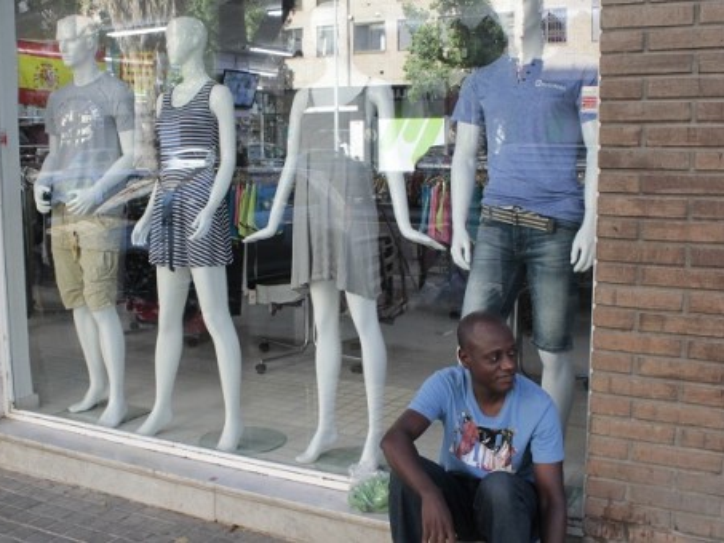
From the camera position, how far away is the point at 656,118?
2969mm

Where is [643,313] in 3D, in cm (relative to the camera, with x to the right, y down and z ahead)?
(91, 14, 306)

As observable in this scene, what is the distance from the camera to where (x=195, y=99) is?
4.51 m

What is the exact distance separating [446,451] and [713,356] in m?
0.89

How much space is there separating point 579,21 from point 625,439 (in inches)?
64.1

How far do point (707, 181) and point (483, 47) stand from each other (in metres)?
1.47

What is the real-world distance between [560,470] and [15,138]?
11.7 ft

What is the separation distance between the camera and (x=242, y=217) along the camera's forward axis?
483cm

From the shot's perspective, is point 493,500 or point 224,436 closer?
point 493,500

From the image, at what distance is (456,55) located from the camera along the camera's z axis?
14.0 ft

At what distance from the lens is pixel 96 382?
522 cm

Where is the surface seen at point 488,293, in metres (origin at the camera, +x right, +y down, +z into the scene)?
(0.53, 0.09, 3.91)

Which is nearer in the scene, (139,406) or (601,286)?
(601,286)

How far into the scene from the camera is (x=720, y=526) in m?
3.02

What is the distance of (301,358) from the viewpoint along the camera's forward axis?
17.4ft

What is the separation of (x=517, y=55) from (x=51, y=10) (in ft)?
8.89

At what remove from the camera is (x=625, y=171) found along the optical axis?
9.93 feet

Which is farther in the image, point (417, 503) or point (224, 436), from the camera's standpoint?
point (224, 436)

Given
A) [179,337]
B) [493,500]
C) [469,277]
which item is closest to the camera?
[493,500]

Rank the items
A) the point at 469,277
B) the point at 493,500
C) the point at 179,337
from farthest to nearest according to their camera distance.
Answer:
the point at 179,337 → the point at 469,277 → the point at 493,500

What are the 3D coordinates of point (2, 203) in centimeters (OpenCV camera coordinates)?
(-191, -36, 491)

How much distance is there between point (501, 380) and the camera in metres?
2.79

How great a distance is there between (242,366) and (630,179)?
253cm
